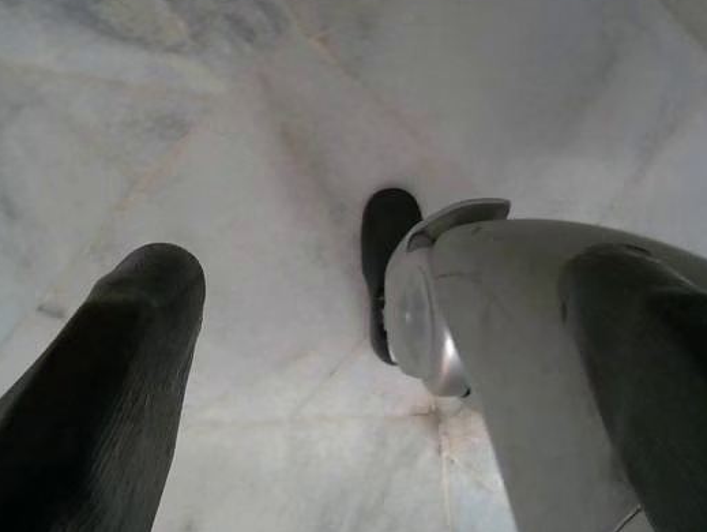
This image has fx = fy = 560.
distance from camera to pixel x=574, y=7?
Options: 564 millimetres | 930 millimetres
564 millimetres
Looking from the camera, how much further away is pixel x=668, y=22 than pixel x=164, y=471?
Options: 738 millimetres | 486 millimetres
486 millimetres
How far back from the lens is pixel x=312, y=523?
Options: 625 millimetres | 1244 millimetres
625 millimetres
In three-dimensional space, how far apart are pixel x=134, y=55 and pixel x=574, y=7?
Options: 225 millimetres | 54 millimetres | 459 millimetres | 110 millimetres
459 millimetres
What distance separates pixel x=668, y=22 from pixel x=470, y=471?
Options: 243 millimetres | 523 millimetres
523 millimetres
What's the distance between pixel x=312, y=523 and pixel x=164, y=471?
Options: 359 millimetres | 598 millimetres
598 millimetres
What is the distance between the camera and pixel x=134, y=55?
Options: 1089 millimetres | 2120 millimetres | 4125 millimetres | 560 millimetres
560 millimetres
